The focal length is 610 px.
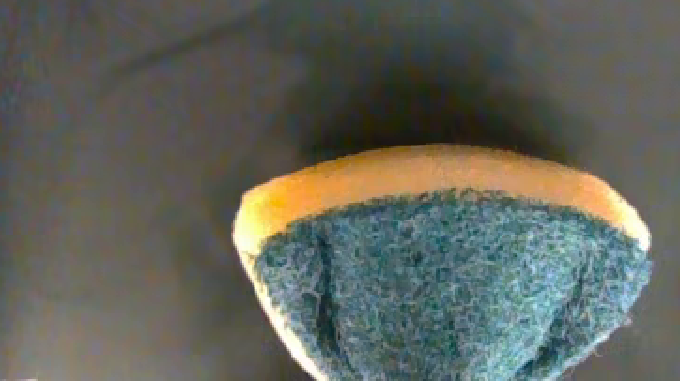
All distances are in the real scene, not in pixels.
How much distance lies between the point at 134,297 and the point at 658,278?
9.1 centimetres

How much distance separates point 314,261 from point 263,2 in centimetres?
4.2

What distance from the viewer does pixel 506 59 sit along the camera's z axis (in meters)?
0.096

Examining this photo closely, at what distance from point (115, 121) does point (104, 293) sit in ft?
0.098

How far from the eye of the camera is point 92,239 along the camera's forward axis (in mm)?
109

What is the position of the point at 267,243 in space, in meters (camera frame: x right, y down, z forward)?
(-0.010, 0.007, 0.088)

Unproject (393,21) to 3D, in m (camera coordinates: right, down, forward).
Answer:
(0.009, -0.027, 0.097)

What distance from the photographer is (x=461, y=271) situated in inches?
3.22

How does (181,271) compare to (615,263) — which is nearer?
(615,263)

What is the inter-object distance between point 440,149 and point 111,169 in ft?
0.176

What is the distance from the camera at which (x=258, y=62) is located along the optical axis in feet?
0.330

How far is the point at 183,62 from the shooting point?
10.2 cm

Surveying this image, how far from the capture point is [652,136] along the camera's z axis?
0.312 ft

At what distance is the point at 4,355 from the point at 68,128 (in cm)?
4.2

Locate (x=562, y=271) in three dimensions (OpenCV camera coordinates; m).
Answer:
(0.032, 0.012, 0.083)

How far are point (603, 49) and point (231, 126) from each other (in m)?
0.061

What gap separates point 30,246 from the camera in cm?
11.1

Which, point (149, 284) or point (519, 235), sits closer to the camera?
point (519, 235)

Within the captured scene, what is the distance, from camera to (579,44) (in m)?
0.094

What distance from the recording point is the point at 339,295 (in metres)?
0.086
